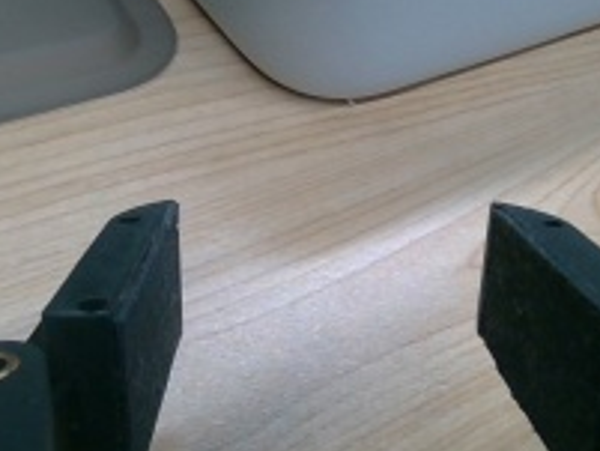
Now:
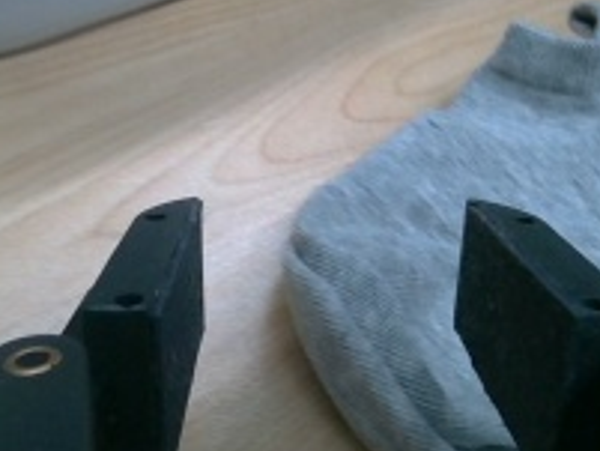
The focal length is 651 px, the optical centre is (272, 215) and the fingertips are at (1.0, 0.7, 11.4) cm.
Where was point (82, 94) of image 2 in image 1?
[432, 139]
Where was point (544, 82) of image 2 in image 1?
out of view
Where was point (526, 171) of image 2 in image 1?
out of view
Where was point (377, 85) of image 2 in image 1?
out of view
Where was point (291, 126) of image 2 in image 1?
out of view
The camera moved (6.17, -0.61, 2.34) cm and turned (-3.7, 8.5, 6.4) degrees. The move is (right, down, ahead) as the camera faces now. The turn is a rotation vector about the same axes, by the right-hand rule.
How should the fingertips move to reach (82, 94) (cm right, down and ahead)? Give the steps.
Same point in image 1: (432, 139)
Lens distortion: small
Without the rotation = (432, 139) rotated by (3.7, -8.5, -6.4) degrees = (322, 86)
Disparity in x = 322 - 82 = 240 px
Pixels from centre = 322 - 272 = 50 px
Depth = (focal length * move right - pixels from centre * move ahead) / disparity = (651 * 6.17 - 50 * 2.34) / 240 = (4016.67 - 117) / 240 = 3899.67 / 240 = 16.2 cm
Right of the camera = (x - centre x) * depth / focal length = (82 - 272) * 16.2 / 651 = -4.7 cm
Down from the camera = (y - centre y) * depth / focal length = (94 - 215) * 16.2 / 651 = -3.0 cm
From the fingertips = (right, down, depth) - fingertips = (-4.7, -3.0, 16.2) - (1.0, 0.7, 11.4) = (-5.7, -3.7, 4.8) cm
Would closing now pinch that exact spot? no
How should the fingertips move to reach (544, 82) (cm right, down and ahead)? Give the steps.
Same point in image 1: out of view, so can't triangulate
Depth by eye ~ 17.5 cm
Right of the camera = (x - centre x) * depth / focal length = (544 - 272) * 17.5 / 651 = 7.3 cm
Down from the camera = (y - centre y) * depth / focal length = (82 - 215) * 17.5 / 651 = -3.6 cm
From the fingertips = (right, down, depth) - fingertips = (7.3, -3.6, 17.5) - (1.0, 0.7, 11.4) = (6.3, -4.3, 6.1) cm
Would closing now pinch that exact spot? no
